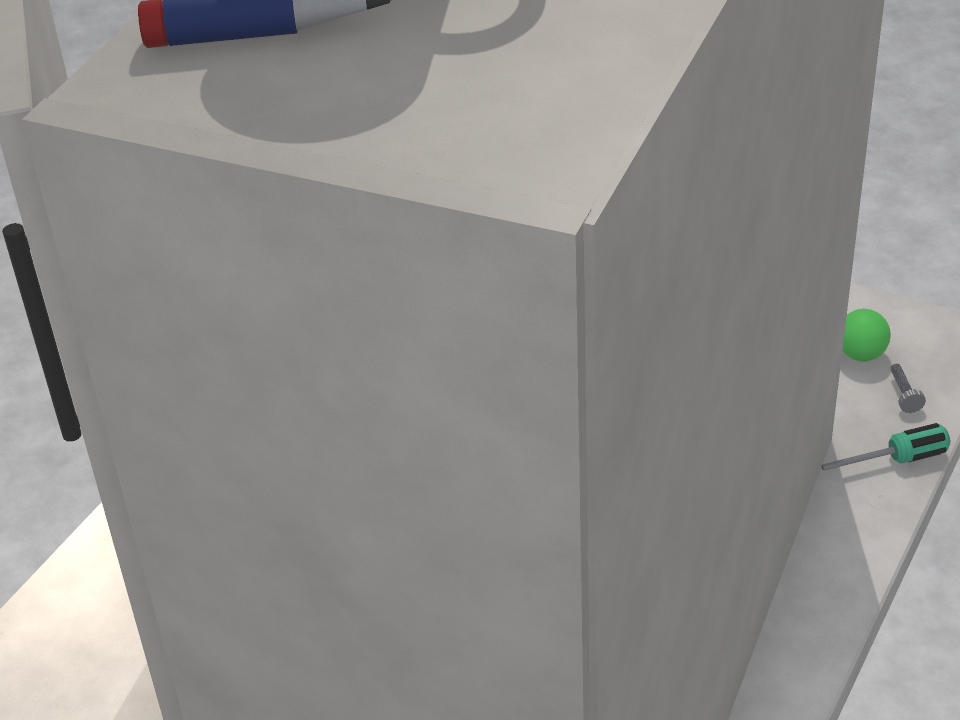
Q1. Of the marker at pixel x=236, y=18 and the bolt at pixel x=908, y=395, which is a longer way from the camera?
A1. The bolt

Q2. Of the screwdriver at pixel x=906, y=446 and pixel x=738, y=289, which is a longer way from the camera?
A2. The screwdriver at pixel x=906, y=446

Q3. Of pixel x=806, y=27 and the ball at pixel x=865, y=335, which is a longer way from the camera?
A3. The ball at pixel x=865, y=335

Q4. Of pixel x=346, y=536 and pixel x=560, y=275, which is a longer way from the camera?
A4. Pixel x=346, y=536

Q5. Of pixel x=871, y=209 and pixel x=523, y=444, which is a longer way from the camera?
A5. Pixel x=871, y=209

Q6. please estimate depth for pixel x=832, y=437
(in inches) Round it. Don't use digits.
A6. Forty-nine inches

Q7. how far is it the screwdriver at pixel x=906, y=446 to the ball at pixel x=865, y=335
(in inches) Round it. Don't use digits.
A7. Four inches

